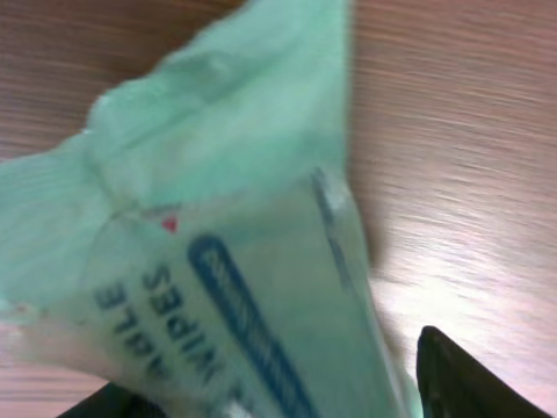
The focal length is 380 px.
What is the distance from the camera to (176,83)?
0.079 m

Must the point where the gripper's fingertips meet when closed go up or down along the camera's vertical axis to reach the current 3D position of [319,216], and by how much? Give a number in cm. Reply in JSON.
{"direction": "up", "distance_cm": 3.3}

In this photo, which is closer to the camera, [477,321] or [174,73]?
[174,73]

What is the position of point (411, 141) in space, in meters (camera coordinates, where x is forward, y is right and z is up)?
(0.084, 0.030, 0.016)

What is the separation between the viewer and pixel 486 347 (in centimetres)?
11.5

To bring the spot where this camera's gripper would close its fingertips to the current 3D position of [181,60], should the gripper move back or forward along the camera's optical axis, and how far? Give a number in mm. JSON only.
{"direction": "back", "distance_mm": 18}

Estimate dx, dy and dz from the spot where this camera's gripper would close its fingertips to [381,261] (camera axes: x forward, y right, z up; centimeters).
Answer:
(0.4, 2.0, 2.1)

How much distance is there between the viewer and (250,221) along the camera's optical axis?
0.098 m

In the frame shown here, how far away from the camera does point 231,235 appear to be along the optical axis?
0.321 ft

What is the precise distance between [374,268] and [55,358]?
9.1 cm

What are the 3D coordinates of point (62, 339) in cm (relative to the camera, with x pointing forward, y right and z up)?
(10.2, -5.6, -3.4)

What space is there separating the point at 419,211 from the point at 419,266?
17mm

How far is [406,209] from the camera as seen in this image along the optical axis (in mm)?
92

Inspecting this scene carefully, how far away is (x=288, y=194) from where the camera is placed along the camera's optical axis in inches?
3.78

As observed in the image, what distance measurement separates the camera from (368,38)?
0.075 metres

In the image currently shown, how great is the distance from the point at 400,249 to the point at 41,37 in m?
0.090

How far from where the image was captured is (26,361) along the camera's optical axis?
0.358 ft

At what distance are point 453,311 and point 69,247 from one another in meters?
0.105

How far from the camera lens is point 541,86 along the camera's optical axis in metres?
0.079

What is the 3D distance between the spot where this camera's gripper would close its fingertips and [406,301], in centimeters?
3.3

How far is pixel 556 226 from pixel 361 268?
5.4 cm

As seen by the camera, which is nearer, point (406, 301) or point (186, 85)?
point (186, 85)

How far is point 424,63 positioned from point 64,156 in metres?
0.080

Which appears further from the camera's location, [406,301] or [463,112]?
[406,301]

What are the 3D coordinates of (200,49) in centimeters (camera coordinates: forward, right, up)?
(7.6, -1.5, 3.2)
